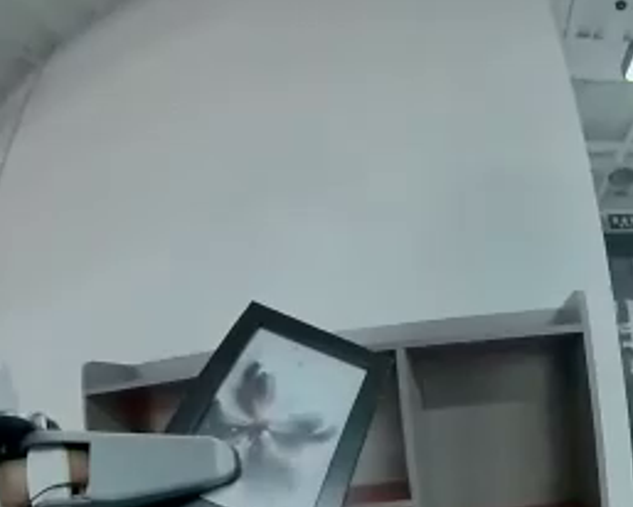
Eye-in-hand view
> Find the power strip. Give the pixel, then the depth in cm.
Not in view
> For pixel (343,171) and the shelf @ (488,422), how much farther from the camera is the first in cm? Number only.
28.8
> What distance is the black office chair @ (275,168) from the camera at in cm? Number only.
Can't see any black office chair
